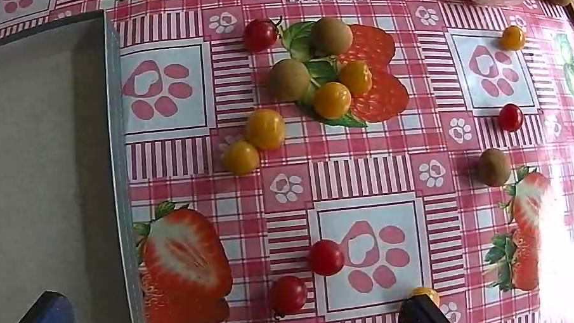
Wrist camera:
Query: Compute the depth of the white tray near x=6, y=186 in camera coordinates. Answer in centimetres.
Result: The white tray near x=6, y=186 sits about 24 centimetres away.
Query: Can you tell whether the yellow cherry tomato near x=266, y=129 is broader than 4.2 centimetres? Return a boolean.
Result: False
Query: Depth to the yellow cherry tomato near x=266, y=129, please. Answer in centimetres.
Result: About 23 centimetres from the camera.
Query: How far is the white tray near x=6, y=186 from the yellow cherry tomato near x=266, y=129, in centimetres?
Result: It's about 18 centimetres.
